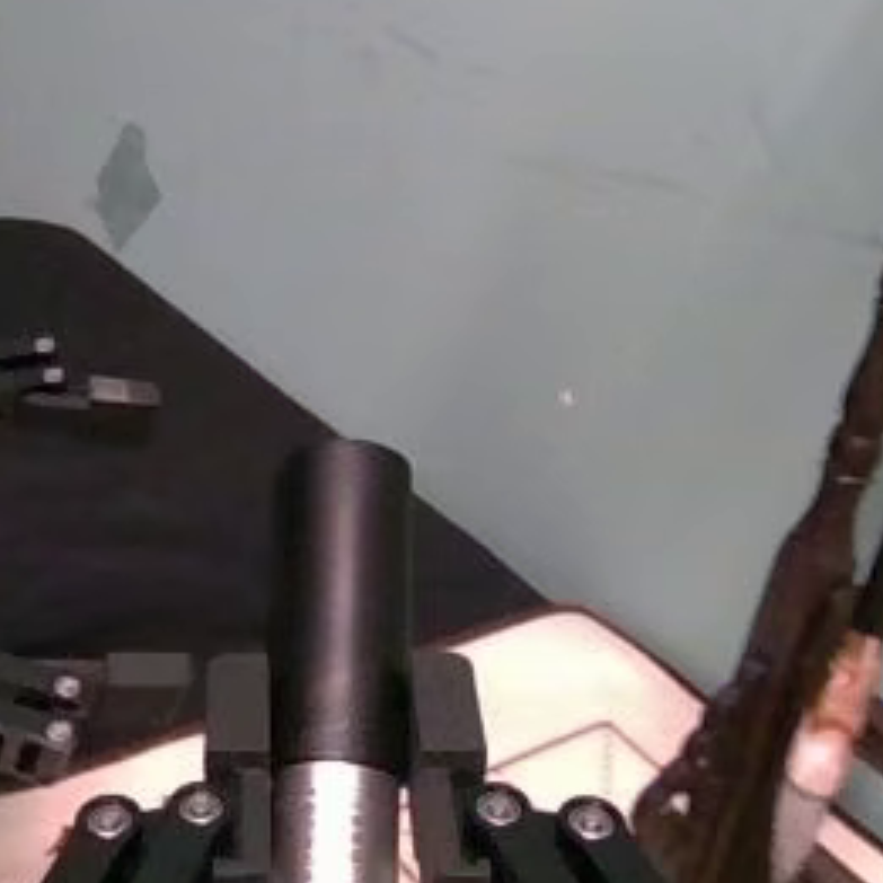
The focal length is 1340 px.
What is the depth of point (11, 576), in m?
0.495
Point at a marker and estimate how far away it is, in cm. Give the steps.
Location: (343, 627)
Endpoints: (270, 701), (406, 704)
Span in the image = √((406 - 270)² + (704 - 701)²) = 136 px
True span ≈ 1.6 cm
Distance from the camera = focal length · true span / span in the image = 1340 · 1.6 / 136 = 15.8 cm
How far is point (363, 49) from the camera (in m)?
0.592
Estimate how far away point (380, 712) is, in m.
0.160
